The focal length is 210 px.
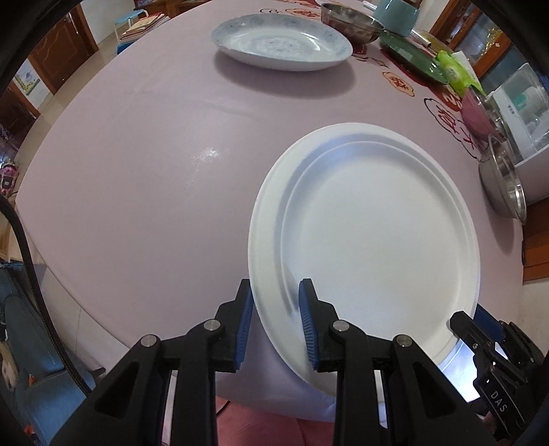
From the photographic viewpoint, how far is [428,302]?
5.38 inches

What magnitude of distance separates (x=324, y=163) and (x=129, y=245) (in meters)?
0.160

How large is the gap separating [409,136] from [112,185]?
0.306m

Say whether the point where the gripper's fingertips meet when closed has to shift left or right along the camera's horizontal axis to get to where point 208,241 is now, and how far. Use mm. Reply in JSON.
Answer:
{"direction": "left", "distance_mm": 44}

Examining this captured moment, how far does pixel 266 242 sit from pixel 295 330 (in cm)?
5.4

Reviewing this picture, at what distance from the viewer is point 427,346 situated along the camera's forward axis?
12.2 centimetres

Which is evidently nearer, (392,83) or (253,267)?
(253,267)

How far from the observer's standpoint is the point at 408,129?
188 millimetres

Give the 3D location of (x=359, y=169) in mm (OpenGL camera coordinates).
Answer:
(70, 51, -158)

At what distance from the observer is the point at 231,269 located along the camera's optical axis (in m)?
0.138

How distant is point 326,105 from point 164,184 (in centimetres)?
16.7

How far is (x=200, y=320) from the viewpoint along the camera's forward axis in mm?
128

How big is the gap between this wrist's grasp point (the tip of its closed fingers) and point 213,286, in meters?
0.040

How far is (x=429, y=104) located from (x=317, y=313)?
345mm

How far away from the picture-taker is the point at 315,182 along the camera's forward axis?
147 mm

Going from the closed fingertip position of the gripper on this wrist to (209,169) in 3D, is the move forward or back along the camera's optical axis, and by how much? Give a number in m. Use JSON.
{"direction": "forward", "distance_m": 0.021}

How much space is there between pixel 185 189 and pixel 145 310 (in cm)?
9.4

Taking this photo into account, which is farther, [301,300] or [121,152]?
[121,152]

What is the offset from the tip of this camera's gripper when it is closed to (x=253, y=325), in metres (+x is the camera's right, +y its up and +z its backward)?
(-0.013, -0.027, 0.000)

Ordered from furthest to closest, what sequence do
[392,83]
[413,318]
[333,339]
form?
[392,83], [413,318], [333,339]

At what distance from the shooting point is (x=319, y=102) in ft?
0.586

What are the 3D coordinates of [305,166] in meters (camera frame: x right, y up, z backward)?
(0.022, 0.045, -0.138)

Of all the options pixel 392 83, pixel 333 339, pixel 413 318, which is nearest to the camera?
pixel 333 339

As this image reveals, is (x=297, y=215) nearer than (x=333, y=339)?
No

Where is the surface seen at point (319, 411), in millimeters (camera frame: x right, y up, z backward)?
(36, -141, -119)

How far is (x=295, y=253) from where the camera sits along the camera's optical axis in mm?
137

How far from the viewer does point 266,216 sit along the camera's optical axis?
0.126 metres
